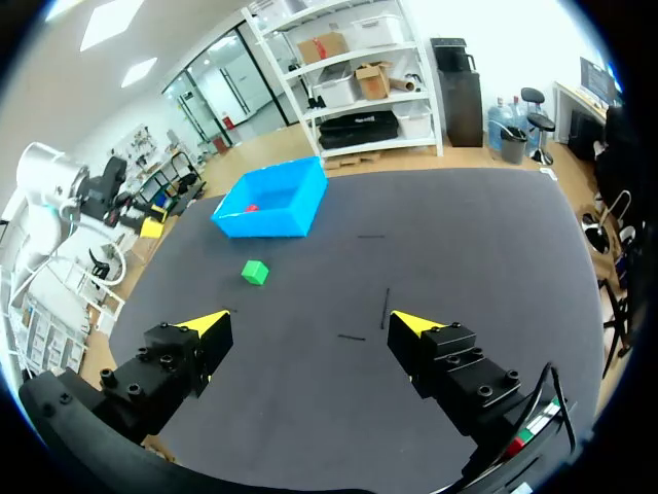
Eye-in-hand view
**Tell me the distance between the spot at [203, 189] and the spot at [394, 157]. (Unit: centimetres) Roughly is fine. Tell me briefly.**
Just about 275 cm.

**Tell me the distance between the spot at [293, 184] and the spot at [442, 244]. (Unit: centimetres) Roughly is fine. Tell me briefly.**
Just about 36 cm.

**Tell me the distance between the spot at [149, 261] and the spot at [308, 283]. (Unit: centimetres) Roughly is fine. Tell me briefly.**
Just about 68 cm.

**Assess if the spot at [394, 157] is at a larger distance from the camera than the spot at [309, 145]. (Y/N)**
N

**which of the spot at [442, 244] and the spot at [203, 189] does the camera see from farther away
Tell me briefly.**
the spot at [203, 189]

**Under 100 cm from the camera, the spot at [149, 261]? (Y/N)**
Y

